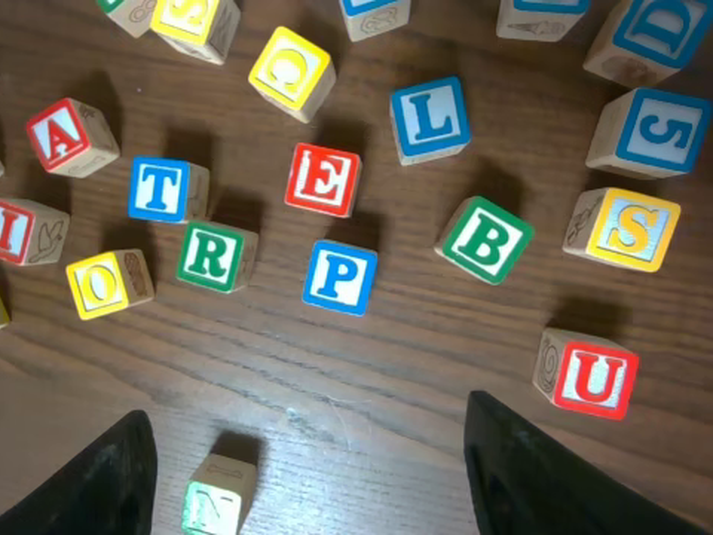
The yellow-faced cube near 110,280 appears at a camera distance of 25 cm.
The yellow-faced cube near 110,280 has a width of 4 cm.
